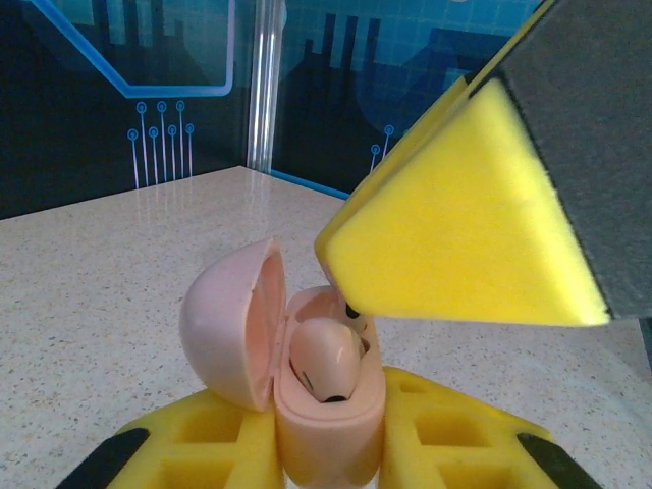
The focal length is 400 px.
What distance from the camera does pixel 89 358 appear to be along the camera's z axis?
308mm

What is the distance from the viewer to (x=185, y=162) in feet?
2.324

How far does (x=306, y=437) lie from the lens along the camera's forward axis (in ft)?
0.212

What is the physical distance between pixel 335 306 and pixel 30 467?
0.824ft

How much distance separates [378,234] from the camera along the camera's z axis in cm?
6.1

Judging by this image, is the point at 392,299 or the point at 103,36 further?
the point at 103,36

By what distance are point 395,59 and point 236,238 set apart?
402 millimetres

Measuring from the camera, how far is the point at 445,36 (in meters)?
0.606

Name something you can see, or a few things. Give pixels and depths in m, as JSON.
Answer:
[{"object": "lid", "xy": [232, 325], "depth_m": 0.062}, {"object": "seated earbud", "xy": [326, 369], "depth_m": 0.066}, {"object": "pink charging case", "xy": [330, 413], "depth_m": 0.064}]

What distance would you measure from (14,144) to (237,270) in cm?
55.4

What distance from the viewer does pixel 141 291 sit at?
39.4cm

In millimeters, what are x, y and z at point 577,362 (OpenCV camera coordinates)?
(246, 116, 385)

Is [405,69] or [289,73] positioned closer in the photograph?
[405,69]

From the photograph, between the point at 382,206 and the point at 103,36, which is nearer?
the point at 382,206

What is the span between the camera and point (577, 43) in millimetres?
47

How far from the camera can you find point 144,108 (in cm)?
60.6

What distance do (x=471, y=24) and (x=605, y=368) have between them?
19.41 inches

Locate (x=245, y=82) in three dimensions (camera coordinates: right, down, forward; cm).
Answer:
(-15.7, -31.3, 76.4)
